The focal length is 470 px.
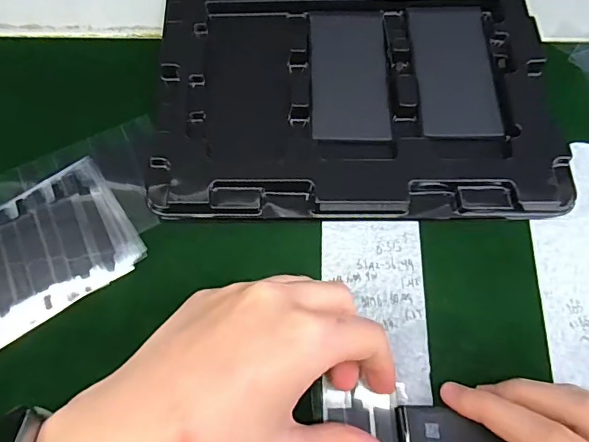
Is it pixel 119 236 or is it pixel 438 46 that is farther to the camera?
pixel 438 46

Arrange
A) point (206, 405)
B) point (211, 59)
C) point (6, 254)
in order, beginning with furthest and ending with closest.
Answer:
point (211, 59), point (6, 254), point (206, 405)

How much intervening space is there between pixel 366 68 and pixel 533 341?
6.54 inches

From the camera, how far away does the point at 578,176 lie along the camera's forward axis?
0.268m

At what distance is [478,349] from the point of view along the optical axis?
24.0cm

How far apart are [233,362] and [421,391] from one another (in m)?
0.105

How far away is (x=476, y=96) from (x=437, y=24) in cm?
5.6

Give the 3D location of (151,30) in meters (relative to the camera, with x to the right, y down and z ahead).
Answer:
(-0.094, -0.125, 0.291)

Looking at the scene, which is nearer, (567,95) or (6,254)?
(6,254)

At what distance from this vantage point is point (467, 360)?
238 mm

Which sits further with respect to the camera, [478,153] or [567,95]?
[567,95]

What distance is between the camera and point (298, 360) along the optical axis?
0.585 feet

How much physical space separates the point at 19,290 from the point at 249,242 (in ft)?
0.405

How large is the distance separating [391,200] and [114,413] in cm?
15.9

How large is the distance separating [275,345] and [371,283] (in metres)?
0.088

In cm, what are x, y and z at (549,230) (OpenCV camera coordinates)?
(13.2, 0.4, 25.9)

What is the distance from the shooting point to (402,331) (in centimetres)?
24.3

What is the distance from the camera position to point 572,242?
0.257 meters

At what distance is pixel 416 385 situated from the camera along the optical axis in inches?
9.26

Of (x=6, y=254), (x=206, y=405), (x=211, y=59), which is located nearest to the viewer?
(x=206, y=405)

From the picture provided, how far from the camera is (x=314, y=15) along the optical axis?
0.284m

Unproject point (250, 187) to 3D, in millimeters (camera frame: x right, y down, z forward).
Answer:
(-24, -18, 246)

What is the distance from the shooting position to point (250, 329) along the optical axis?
0.180 m
